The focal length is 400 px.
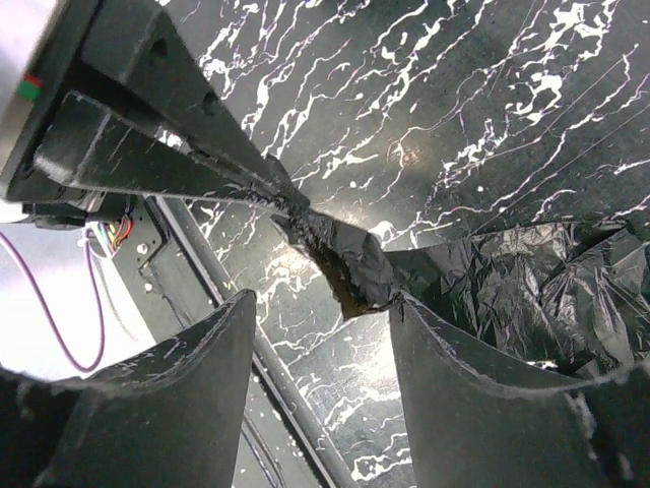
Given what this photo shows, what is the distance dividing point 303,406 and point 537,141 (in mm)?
365

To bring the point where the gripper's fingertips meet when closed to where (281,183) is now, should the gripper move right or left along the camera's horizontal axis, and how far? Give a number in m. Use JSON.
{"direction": "left", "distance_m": 0.019}

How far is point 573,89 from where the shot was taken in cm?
32.8

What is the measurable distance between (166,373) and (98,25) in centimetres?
8.2

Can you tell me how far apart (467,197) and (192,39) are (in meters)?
0.401

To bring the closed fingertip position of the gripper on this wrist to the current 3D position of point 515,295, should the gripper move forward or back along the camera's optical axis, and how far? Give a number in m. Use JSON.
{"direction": "forward", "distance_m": 0.203}

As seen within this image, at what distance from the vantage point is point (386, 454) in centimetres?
41.5

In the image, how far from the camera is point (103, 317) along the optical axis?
602 millimetres

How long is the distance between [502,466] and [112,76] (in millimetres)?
115

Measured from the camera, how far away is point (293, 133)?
0.447m

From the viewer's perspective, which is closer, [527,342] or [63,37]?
[63,37]

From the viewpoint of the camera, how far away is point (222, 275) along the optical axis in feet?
1.645

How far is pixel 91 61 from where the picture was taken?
9.4cm

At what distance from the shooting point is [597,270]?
32.2 centimetres

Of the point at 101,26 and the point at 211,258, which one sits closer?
the point at 101,26

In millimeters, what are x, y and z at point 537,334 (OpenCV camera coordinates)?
(183, 76, 346)

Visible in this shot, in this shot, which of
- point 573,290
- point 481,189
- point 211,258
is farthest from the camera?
point 211,258

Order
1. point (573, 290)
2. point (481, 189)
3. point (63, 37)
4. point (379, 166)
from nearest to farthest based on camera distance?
point (63, 37)
point (573, 290)
point (481, 189)
point (379, 166)

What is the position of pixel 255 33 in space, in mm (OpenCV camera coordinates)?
(-86, -252, 463)

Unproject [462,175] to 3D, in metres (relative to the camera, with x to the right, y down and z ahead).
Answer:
(0.124, -0.068, 0.370)

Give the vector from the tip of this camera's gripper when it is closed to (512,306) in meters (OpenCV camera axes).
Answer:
(0.166, 0.033, 0.205)

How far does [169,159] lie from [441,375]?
10.2cm

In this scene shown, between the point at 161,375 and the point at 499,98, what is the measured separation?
370mm

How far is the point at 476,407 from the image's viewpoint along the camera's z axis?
0.064m

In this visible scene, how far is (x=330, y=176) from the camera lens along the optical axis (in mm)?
429

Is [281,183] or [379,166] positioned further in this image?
[379,166]

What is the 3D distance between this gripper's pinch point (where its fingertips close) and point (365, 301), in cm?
1.7
